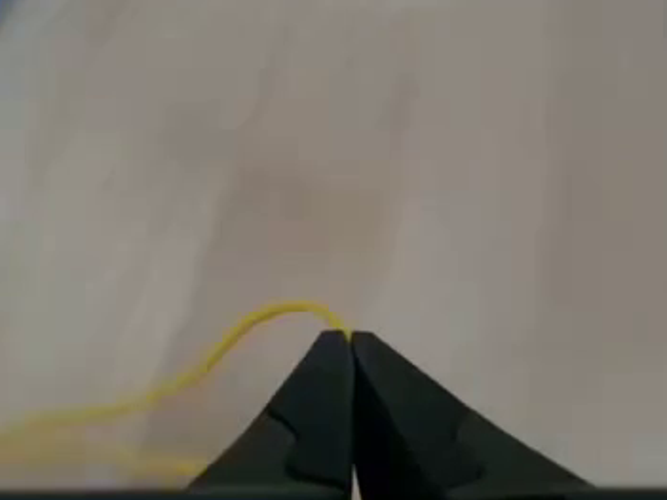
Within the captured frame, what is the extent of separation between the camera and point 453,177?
0.610 feet

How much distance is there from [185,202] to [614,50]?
0.16 m

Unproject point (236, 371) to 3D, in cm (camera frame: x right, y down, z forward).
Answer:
(-2.4, 3.0, 15.1)

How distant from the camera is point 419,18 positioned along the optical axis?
8.13 inches

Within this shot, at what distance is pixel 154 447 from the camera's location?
5.51 inches

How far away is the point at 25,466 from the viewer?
0.434ft

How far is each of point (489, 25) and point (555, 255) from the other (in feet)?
0.27

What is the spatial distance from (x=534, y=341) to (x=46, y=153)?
14.1 cm

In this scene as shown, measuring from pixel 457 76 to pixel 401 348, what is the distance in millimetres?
92

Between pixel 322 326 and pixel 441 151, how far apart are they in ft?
0.22

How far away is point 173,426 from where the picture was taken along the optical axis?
143 mm

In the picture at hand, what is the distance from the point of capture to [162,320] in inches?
5.95

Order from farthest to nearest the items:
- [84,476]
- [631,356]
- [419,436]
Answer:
[631,356]
[84,476]
[419,436]

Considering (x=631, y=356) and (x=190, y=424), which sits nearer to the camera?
(x=190, y=424)

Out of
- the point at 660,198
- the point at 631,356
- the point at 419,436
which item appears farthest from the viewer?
the point at 660,198

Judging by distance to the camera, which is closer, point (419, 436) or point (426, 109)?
point (419, 436)

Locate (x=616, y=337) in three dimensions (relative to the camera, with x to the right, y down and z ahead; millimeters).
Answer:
(79, 25, 178)

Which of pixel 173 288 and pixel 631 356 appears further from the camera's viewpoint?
pixel 631 356

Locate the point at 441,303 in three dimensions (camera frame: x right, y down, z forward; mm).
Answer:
(29, 14, 170)

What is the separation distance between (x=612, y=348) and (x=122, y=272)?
0.443 ft

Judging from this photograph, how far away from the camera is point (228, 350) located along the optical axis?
5.99 inches

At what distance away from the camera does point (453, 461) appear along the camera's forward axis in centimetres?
6.4

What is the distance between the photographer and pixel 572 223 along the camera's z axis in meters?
0.19
